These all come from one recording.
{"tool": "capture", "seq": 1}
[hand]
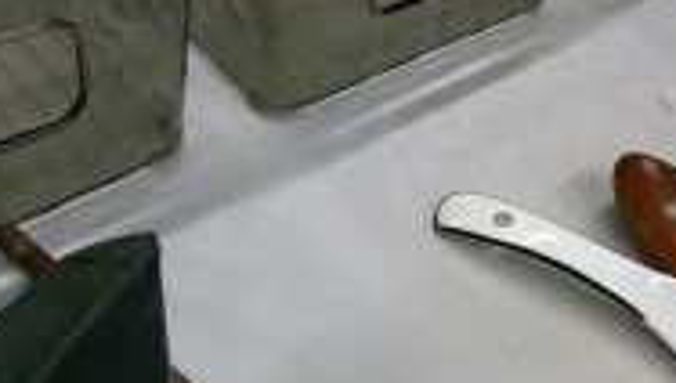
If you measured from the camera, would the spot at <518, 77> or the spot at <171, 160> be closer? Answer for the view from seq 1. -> the spot at <171, 160>
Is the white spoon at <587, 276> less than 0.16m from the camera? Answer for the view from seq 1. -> no
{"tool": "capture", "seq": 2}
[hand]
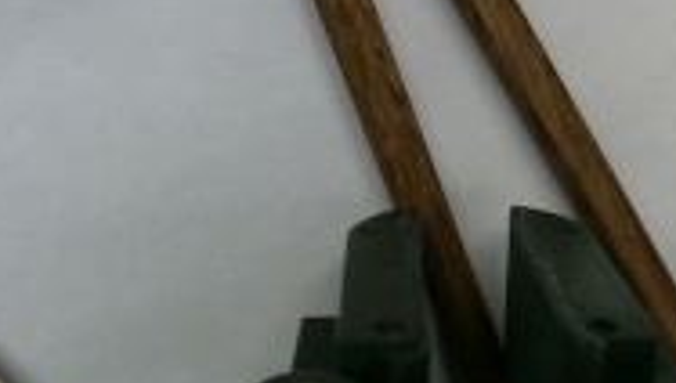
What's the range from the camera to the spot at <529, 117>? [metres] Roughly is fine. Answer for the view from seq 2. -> 0.11m
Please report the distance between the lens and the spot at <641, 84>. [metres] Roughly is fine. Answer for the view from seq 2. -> 0.11m
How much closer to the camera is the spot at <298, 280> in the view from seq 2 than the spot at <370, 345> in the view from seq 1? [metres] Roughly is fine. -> 0.10m
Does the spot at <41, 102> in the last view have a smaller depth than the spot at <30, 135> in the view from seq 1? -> yes
